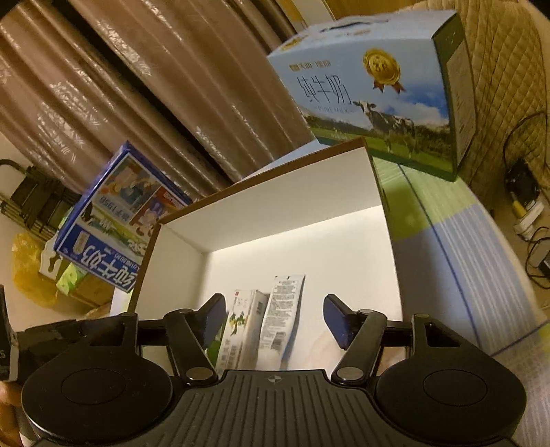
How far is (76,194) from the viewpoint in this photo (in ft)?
5.02

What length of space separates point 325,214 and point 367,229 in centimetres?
6.4

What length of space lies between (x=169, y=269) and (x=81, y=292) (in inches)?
44.35

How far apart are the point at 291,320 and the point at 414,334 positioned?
24.0 cm

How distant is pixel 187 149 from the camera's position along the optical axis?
1356 mm

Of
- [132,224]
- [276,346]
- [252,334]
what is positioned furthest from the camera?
[132,224]

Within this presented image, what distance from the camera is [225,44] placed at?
0.97m

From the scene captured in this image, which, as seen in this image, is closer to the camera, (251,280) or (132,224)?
(251,280)

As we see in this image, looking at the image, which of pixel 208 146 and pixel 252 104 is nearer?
pixel 252 104

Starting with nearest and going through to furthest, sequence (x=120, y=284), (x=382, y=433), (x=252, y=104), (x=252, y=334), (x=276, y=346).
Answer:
(x=382, y=433) → (x=276, y=346) → (x=252, y=334) → (x=120, y=284) → (x=252, y=104)

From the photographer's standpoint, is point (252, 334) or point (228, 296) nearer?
point (252, 334)

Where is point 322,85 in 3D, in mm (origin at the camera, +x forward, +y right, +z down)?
(317, 69, -218)

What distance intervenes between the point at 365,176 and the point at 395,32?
0.18m

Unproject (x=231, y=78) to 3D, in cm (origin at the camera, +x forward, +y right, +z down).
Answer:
(111.1, -21.9, -80.5)

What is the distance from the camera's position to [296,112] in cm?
122.6

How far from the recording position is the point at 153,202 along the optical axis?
48.5cm

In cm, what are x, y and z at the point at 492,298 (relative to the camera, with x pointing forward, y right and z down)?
(19.3, 22.8, 6.4)

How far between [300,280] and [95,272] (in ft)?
1.54

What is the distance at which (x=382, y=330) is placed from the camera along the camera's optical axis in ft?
0.26

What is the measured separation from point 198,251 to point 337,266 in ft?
0.87

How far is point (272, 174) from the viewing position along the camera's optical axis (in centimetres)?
30.2

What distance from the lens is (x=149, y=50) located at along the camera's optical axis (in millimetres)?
901

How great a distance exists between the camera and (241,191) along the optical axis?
0.33 metres
